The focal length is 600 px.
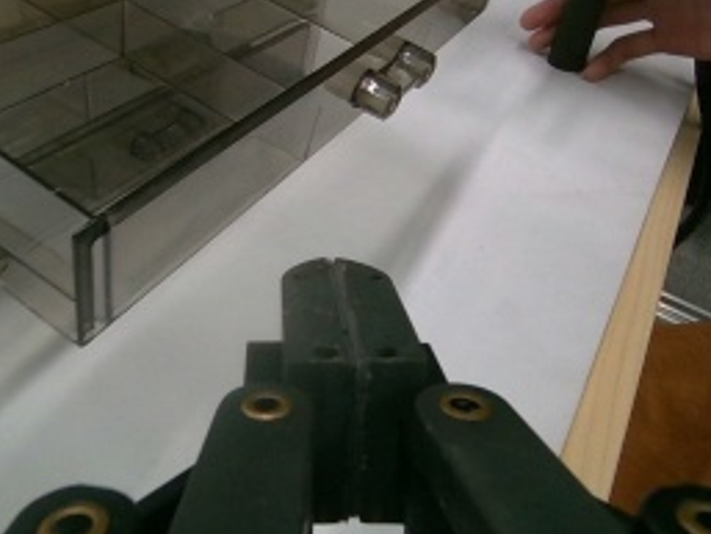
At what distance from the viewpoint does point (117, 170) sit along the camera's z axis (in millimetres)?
213

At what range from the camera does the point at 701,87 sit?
43.9cm

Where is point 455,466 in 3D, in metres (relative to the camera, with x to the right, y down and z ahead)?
(0.010, 0.020, 0.063)

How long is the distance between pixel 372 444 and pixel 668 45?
40.8 centimetres

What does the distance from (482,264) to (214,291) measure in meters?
0.111

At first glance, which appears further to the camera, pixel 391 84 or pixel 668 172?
pixel 668 172

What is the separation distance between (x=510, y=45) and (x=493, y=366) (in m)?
0.276

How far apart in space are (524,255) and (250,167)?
16.3cm

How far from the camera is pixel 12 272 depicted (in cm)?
10.7

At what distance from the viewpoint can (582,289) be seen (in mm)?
257

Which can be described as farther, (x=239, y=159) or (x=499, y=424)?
(x=239, y=159)

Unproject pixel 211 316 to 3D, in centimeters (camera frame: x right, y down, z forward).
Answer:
(-4.9, 1.7, 19.8)

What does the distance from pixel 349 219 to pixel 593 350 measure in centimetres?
10.4

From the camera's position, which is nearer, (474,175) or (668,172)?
(474,175)

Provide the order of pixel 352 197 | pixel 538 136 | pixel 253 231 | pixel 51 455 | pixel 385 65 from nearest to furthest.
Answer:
pixel 51 455 → pixel 385 65 → pixel 253 231 → pixel 352 197 → pixel 538 136

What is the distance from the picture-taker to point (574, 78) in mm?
403

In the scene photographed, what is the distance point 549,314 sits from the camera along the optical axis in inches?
9.53

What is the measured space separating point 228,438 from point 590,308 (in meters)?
0.213

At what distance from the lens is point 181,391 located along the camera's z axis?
17.6 centimetres

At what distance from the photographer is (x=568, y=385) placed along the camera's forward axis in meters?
0.218

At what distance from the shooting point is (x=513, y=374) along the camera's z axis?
8.48 inches

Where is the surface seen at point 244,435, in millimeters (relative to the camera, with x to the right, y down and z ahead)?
(-12, 19, 65)

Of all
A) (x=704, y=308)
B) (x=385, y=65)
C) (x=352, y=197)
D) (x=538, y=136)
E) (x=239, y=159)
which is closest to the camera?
(x=239, y=159)
